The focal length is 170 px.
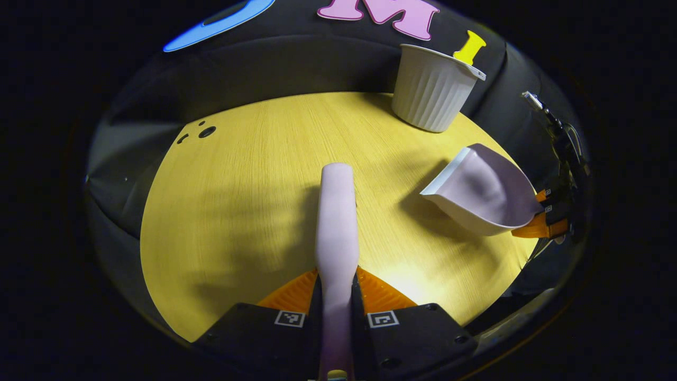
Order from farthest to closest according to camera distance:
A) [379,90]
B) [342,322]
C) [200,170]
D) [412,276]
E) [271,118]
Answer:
[379,90] > [271,118] > [200,170] > [412,276] > [342,322]

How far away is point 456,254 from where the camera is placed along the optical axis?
0.193 metres

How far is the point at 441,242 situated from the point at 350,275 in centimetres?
17.4

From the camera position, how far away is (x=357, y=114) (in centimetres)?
36.1

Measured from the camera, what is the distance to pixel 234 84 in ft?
0.914

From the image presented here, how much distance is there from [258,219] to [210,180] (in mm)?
135

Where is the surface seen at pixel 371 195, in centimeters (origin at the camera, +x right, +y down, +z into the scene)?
(4.7, 0.1, 24.0)

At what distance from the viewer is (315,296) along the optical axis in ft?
0.306

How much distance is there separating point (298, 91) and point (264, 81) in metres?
0.109

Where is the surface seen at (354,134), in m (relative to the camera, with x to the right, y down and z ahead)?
(0.032, -0.138, 0.316)

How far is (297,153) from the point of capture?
274mm

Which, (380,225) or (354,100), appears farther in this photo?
(354,100)

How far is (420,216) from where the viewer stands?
225mm

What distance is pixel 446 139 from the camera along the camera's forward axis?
351 millimetres

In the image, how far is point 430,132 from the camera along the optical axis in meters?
0.358

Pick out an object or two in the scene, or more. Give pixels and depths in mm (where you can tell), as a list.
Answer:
- yellow desktop [238,190]: 224 mm
- pale lilac broom [337,222]
- ribbed white garbage bin [432,87]: 244 mm
- dustpan [478,191]

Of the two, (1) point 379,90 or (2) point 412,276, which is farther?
(1) point 379,90

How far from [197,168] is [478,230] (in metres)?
0.473
